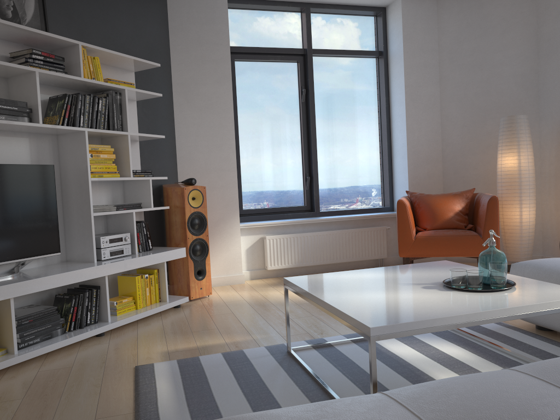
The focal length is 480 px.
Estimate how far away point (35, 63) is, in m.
3.26
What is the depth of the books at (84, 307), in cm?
337.5
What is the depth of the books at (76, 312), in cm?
331.8
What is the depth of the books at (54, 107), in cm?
334.9
